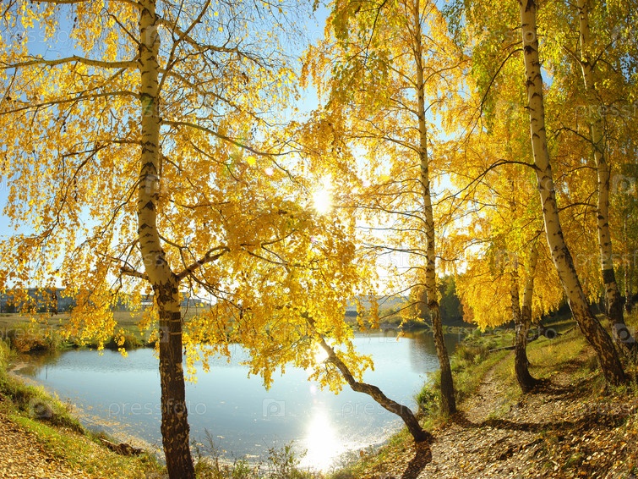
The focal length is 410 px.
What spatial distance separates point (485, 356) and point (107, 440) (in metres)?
15.2

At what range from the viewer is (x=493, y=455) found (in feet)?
17.6

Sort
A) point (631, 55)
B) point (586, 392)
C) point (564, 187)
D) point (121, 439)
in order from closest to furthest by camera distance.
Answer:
point (586, 392) < point (631, 55) < point (564, 187) < point (121, 439)

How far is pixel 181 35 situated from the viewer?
523cm

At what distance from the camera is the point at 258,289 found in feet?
18.8

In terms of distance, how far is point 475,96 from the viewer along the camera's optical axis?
9.46 meters

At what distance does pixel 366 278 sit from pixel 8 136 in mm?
6152

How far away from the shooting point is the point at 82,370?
23.8 m

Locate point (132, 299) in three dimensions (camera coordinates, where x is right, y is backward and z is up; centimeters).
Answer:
(-281, -624, -90)

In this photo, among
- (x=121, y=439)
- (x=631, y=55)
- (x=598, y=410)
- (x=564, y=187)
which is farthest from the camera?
(x=121, y=439)

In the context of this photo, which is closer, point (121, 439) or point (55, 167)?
point (55, 167)

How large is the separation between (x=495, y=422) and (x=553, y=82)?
23.6 ft

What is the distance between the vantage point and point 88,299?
5136 mm

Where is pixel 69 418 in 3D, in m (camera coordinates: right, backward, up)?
(-7.15, -11.91, -5.13)

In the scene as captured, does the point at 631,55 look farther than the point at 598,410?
Yes

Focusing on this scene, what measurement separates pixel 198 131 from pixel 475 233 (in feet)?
23.1

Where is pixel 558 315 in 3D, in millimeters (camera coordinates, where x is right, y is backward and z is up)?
(22480, -38422, -7111)

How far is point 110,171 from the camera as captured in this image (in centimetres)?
590

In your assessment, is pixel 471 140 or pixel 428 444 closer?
pixel 428 444

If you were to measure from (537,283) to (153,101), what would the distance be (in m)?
9.45

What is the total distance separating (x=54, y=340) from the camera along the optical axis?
28368mm

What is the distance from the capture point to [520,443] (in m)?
5.22

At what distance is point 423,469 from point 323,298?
3.48m
